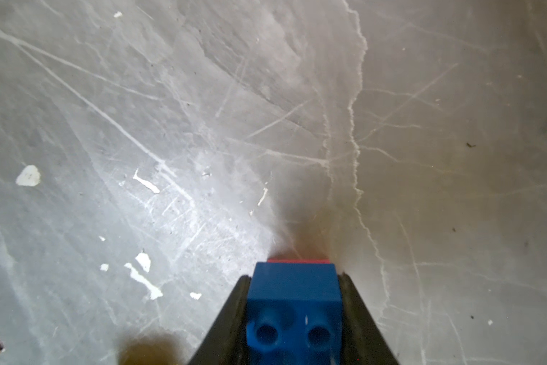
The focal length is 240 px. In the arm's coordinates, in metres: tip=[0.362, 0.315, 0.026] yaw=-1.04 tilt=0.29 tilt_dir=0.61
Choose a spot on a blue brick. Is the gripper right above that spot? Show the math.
Blue brick: pixel (295, 294)
Spot straight below the gripper: (290, 288)
Error right in the image ≈ 0.002 m
Error up in the image ≈ 0.014 m, after correcting for the viewing angle (in raw pixels, the point is below the landing spot)
Image right, in the arm's axes = (cos(yaw), sin(yaw)) = (cos(-1.04), sin(-1.04)) = (0.506, -0.862)
Image up, in the arm's axes = (-sin(yaw), cos(yaw)) = (0.862, 0.506)
Move = error right * image right + error up * image up = 0.002 * (0.506, -0.862) + 0.014 * (0.862, 0.506) = (0.013, 0.005) m
Target = tip + move = (0.362, 0.315) + (0.013, 0.005) = (0.375, 0.320) m
Distance to move = sqrt(0.013^2 + 0.005^2) = 0.014 m
Lined up (within 0.02 m)? 0.014 < 0.02, so yes
